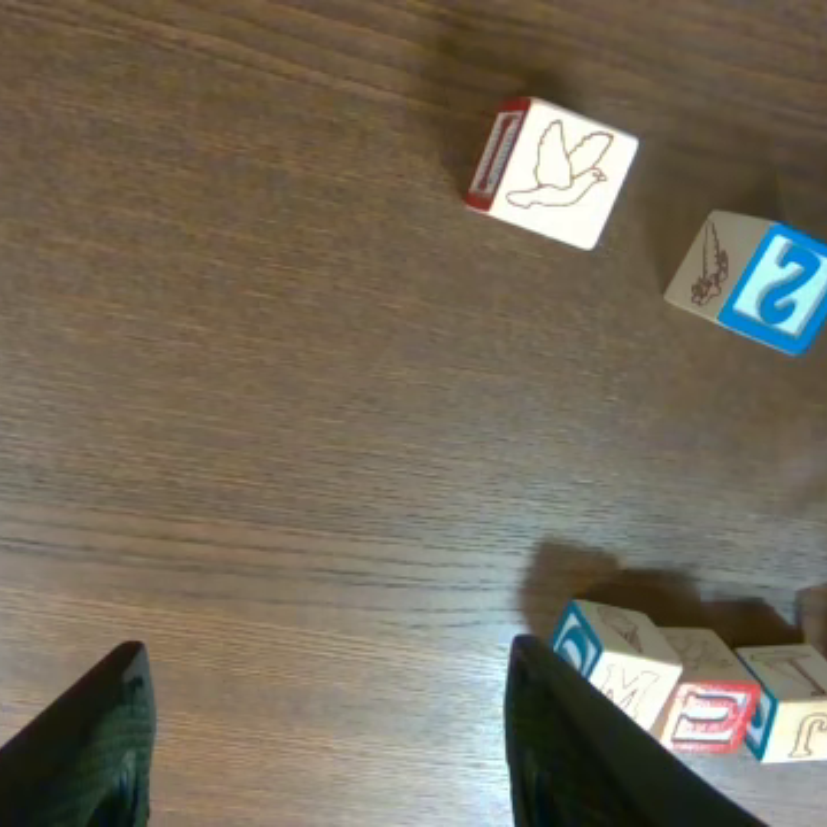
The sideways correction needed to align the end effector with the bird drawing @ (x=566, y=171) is 6 centimetres to the right.
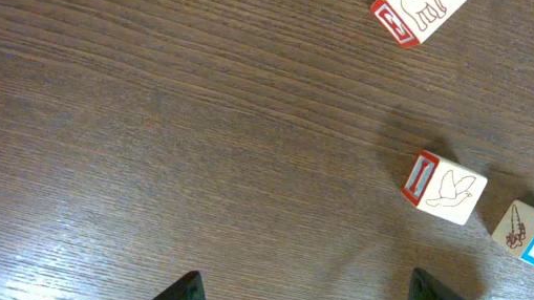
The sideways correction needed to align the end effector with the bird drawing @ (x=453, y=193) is 8 centimetres to the right.
